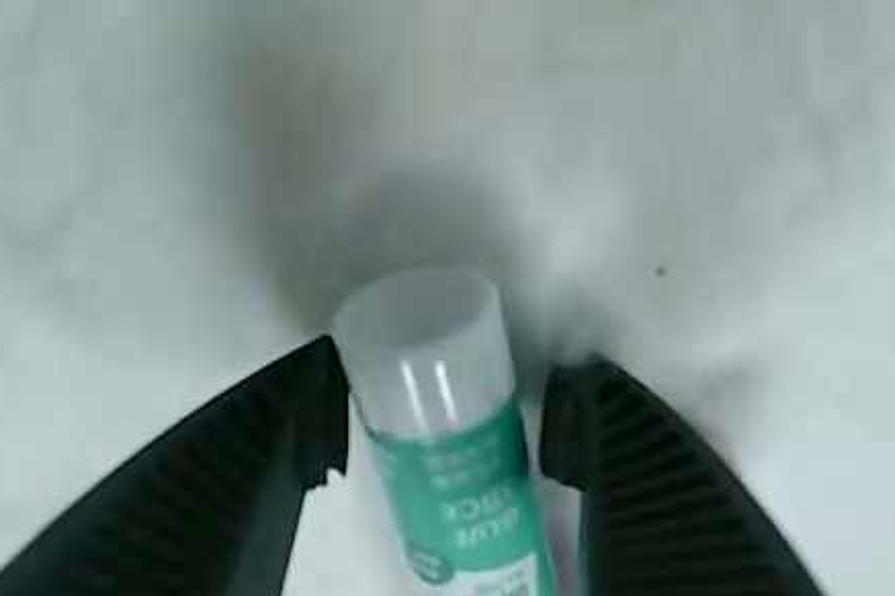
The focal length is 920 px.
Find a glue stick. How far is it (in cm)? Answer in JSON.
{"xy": [418, 336], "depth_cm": 12.2}
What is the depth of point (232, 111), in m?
0.127
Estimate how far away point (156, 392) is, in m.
0.150
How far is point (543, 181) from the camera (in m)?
0.132
